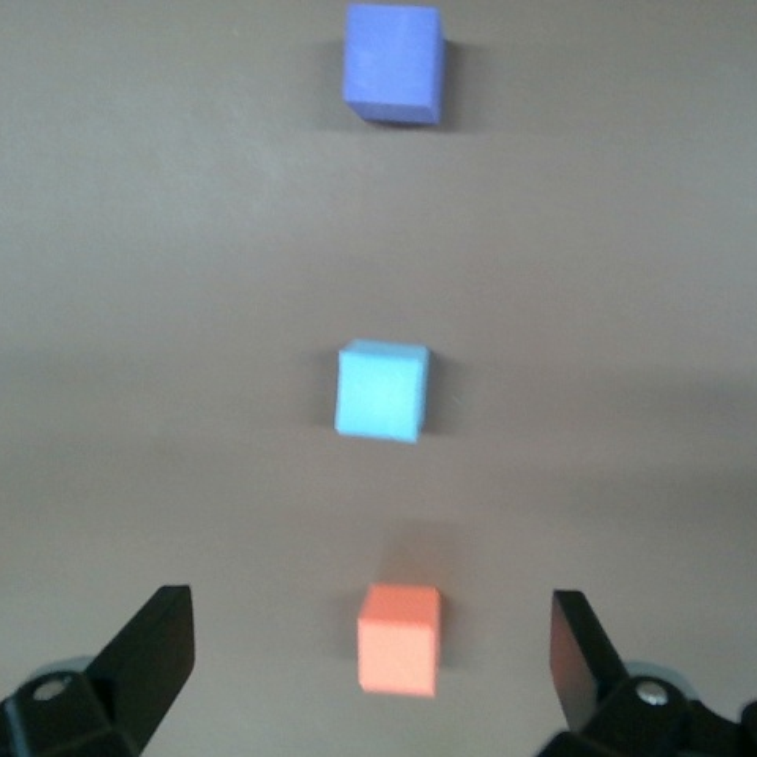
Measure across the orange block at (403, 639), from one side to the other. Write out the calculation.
True size: about 6.7 cm
Opposite edges: (358, 638), (439, 641)
Size in pixels = sqrt((439 - 358)^2 + (641 - 638)^2) = 81 px
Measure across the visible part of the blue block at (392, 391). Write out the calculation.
True size: about 6.3 cm
Opposite edges: (338, 387), (424, 394)
Size in pixels = sqrt((424 - 338)^2 + (394 - 387)^2) = 86 px
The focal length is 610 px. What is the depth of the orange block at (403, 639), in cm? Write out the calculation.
Depth = focal length * true size / size in pixels = 610 * 6.7 / 81 = 50.5 cm
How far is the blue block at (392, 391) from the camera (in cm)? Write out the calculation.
Depth = focal length * true size / size in pixels = 610 * 6.3 / 86 = 44.7 cm
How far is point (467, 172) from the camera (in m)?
0.462
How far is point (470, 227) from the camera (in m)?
0.470
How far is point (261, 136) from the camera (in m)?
0.471
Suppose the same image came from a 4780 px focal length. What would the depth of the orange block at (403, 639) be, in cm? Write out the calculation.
Depth = focal length * true size / size in pixels = 4780 * 6.7 / 81 = 395.4 cm
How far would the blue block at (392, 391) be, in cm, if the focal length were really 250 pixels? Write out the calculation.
Depth = focal length * true size / size in pixels = 250 * 6.3 / 86 = 18.3 cm
